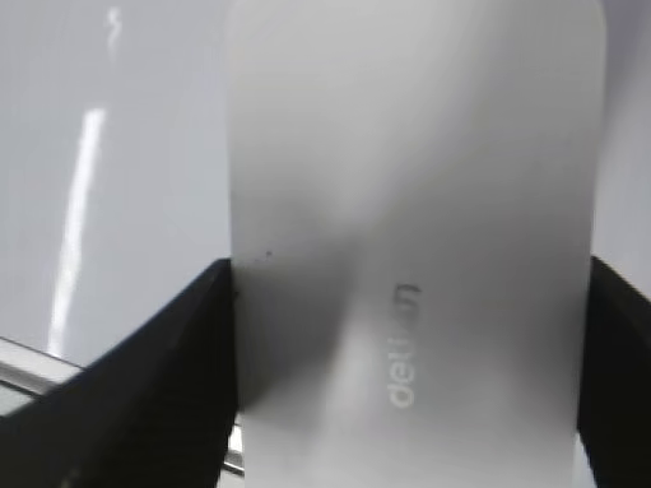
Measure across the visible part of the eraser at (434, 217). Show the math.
Real span ≈ 6.1 cm
Endpoints: (231, 217), (591, 217)
Span in pixels = 591 − 231 = 360 px
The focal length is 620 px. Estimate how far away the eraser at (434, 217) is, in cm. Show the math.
Depth = focal length × real span ÷ span in pixels = 620 × 6.1 ÷ 360 = 10.5 cm
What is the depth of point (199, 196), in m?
0.24
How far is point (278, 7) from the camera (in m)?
0.10
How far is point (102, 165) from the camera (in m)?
0.24
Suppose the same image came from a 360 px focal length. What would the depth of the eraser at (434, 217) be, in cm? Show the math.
Depth = focal length × real span ÷ span in pixels = 360 × 6.1 ÷ 360 = 6.1 cm
